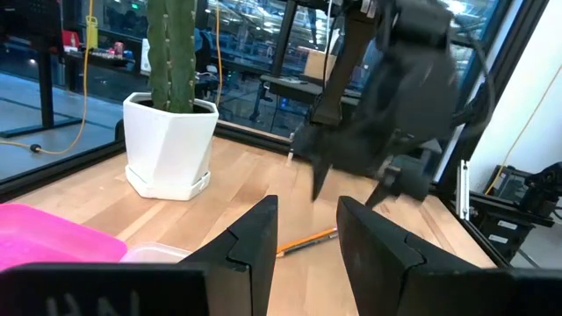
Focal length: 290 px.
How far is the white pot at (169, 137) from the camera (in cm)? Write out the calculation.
Actual size ≈ 12.0 cm
Edge pixels: (126, 143), (210, 151)
Size in pixels = sqrt((210 - 126)^2 + (151 - 143)^2) = 84 px
Depth = focal length * actual size / size in pixels = 290 * 12.0 / 84 = 41.4 cm
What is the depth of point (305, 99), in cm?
117.6
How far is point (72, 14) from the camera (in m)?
2.848
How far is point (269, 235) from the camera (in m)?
0.080
